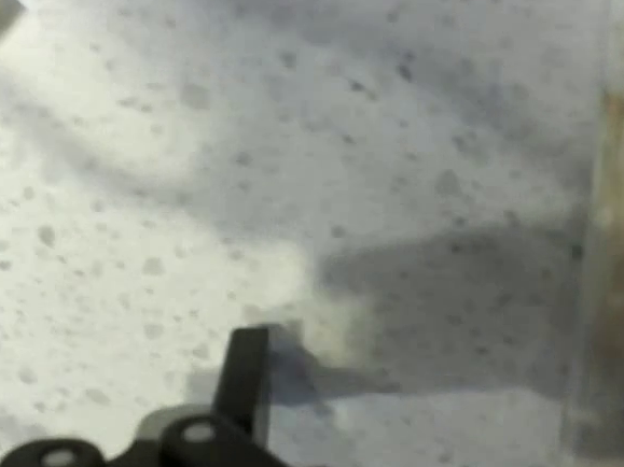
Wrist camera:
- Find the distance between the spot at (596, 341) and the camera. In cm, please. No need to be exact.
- 15 cm
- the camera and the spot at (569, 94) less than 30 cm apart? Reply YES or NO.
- YES
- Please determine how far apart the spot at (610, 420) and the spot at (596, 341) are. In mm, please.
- 16 mm
